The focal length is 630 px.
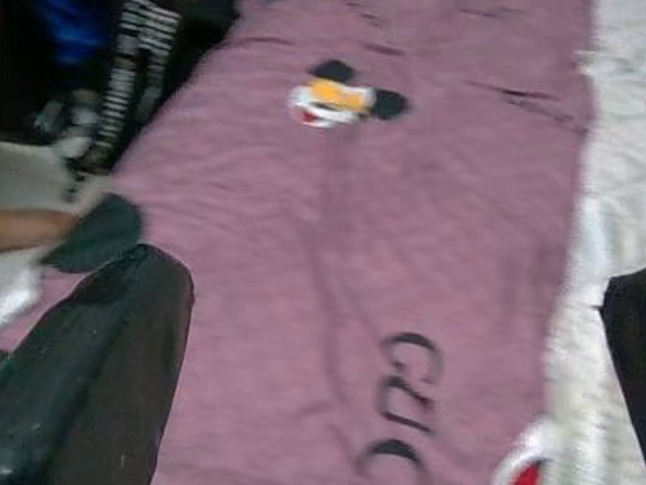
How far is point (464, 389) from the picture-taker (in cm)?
44.6

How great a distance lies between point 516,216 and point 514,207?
15mm

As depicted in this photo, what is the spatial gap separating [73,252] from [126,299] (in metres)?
0.486

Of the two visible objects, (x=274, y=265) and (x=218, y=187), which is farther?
(x=218, y=187)

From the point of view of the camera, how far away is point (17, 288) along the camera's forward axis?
1.671 feet

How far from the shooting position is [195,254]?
1.748 feet

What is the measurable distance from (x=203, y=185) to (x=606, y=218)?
40.5 cm

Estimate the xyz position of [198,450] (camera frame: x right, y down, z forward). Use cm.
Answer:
(-7.9, 13.2, 40.5)

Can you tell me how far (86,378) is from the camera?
2.58 inches

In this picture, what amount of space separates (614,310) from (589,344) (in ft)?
1.524

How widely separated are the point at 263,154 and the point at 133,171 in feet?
0.411

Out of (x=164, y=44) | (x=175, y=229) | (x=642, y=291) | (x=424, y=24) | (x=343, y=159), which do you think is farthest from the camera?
(x=164, y=44)

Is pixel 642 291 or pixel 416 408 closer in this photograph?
pixel 642 291

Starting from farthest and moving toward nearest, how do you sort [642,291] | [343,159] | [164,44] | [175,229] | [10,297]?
[164,44] > [343,159] > [175,229] > [10,297] > [642,291]

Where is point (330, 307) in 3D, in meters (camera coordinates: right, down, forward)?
(0.006, 0.050, 0.492)

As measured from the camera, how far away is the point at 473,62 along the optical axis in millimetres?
786

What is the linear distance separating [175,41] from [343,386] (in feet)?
2.557

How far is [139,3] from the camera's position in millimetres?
1041

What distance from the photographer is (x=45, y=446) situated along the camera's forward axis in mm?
58

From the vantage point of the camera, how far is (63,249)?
0.535 m

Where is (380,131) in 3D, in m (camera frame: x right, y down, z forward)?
(0.061, -0.117, 0.676)

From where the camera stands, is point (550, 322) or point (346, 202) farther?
point (346, 202)

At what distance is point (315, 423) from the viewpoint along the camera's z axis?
422 millimetres
